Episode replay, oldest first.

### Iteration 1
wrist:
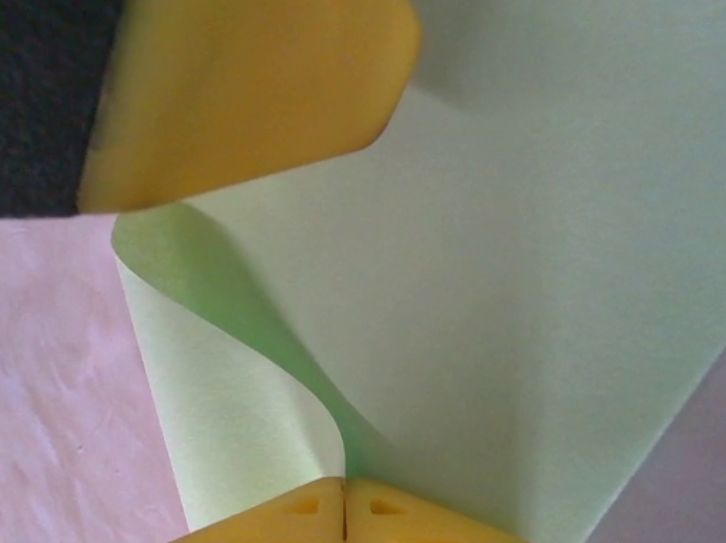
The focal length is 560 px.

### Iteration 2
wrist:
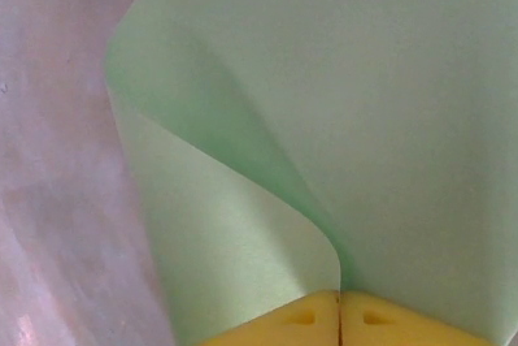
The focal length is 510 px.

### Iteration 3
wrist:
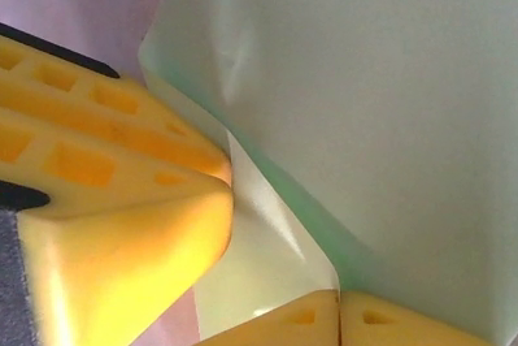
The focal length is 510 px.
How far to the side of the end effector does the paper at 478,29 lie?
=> Seen from the wrist camera, the paper at 478,29 is offset from the fingertips by 0.020 m right.
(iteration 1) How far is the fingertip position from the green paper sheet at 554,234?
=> The distance separating the green paper sheet at 554,234 from the fingertips is 0.055 m.
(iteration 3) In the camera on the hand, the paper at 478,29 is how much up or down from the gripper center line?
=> To bring the jaws onto the paper at 478,29 vertically in the wrist view, the gripper should travel 0.053 m up.
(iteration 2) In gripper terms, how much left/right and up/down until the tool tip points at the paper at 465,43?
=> The gripper is lined up with the paper at 465,43 once it moves 0.018 m right and 0.051 m up.
